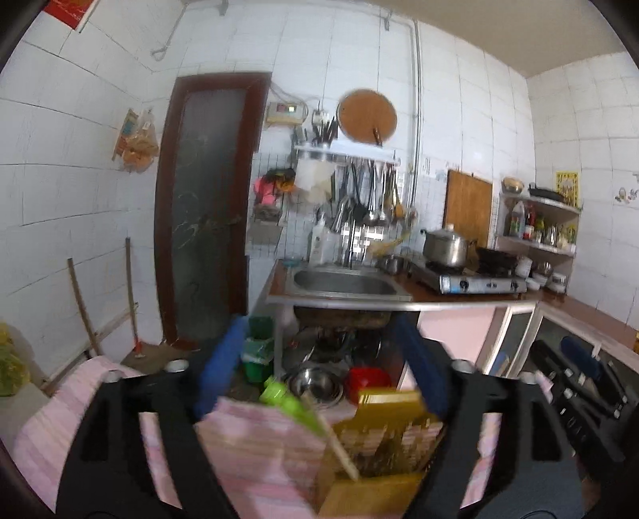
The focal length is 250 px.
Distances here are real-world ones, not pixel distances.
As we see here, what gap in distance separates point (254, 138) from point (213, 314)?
112.4 centimetres

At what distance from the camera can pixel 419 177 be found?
1389mm

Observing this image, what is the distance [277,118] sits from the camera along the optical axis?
122.9cm

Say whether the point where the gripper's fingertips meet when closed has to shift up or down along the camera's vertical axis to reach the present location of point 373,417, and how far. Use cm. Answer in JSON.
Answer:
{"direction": "down", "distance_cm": 12.5}

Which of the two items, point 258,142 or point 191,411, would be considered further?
point 258,142

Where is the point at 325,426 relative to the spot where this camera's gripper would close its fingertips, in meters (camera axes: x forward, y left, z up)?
(0.042, -0.006, -0.111)

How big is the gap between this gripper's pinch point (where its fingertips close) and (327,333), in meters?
1.297

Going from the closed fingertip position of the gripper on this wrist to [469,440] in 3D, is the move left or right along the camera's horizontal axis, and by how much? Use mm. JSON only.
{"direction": "right", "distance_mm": 42}

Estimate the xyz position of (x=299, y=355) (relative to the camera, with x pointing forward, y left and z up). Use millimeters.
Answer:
(1292, 111, -563)

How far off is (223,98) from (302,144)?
0.619m

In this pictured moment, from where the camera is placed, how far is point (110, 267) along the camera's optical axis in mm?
1124

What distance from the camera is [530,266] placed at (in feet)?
4.579

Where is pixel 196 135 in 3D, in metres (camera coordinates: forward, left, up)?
(1.242, 0.748, 0.723)

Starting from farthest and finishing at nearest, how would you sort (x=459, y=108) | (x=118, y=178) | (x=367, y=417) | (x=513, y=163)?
(x=513, y=163), (x=459, y=108), (x=118, y=178), (x=367, y=417)

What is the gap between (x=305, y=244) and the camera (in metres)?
1.404

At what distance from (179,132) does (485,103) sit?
2.208 metres

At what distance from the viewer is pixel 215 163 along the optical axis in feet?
4.237

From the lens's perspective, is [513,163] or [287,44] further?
[513,163]

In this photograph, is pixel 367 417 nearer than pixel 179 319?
Yes

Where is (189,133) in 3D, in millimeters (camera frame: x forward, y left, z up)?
(1233, 794, 741)

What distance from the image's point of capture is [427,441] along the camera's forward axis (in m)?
0.205

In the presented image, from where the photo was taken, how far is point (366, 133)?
1303 millimetres

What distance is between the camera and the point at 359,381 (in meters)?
1.104

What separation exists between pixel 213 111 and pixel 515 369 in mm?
2519

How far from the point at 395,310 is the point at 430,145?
1111mm

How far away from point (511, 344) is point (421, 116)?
5.022ft

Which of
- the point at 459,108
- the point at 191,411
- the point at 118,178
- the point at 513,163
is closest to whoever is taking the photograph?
the point at 191,411
